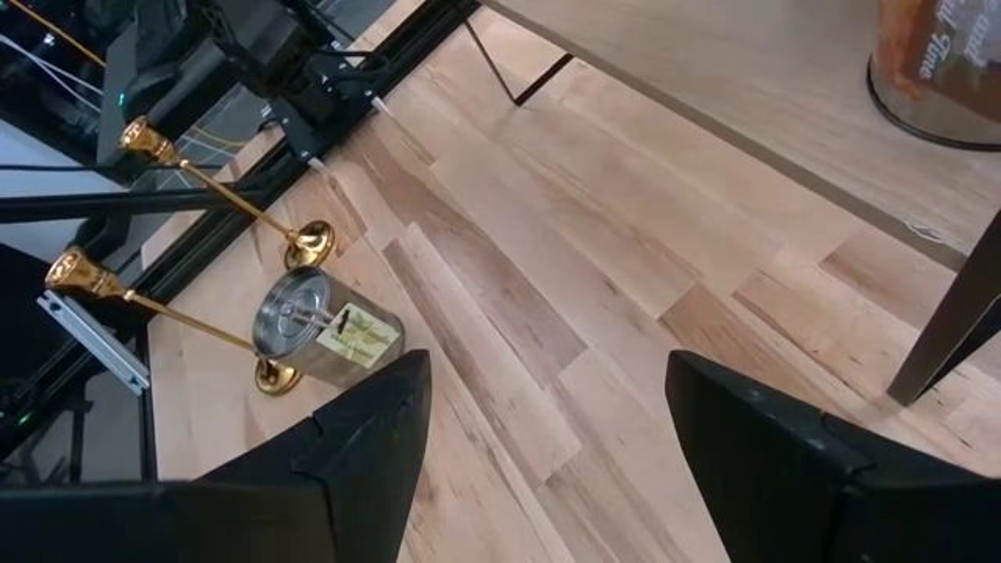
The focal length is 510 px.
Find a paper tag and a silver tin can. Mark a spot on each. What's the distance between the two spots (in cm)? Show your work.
Paper tag: pixel (366, 338), depth ≈ 37.4 cm
Silver tin can: pixel (329, 333), depth ≈ 35.7 cm
Difference across the image ≈ 2.2 cm
Depth difference = 37.4 − 35.7 = 1.7 cm
Distance = √(difference across the image² + depth difference²) = √(2.2² + 1.7²) = 2.8 cm
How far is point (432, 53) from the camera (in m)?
0.634
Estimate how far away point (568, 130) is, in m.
0.457
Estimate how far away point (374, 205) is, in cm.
54.2
